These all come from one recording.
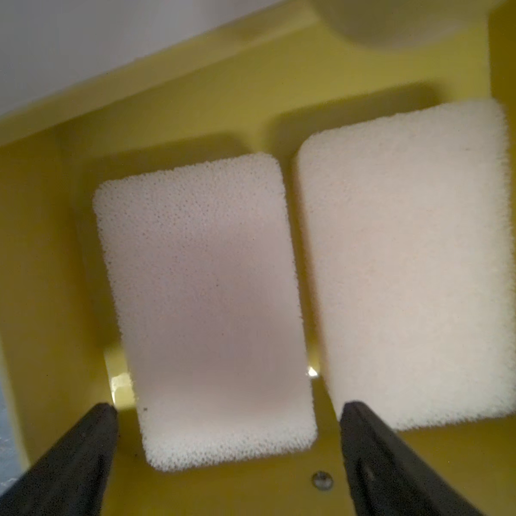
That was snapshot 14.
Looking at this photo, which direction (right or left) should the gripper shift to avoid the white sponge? Left.
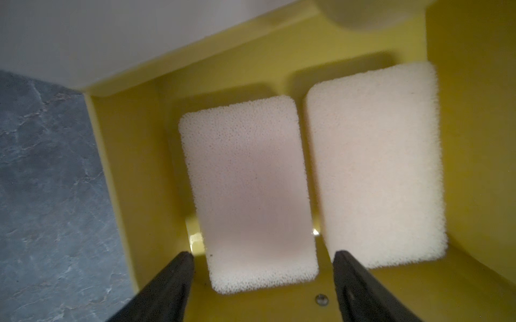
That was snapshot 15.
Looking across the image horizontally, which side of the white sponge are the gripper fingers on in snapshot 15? Left.
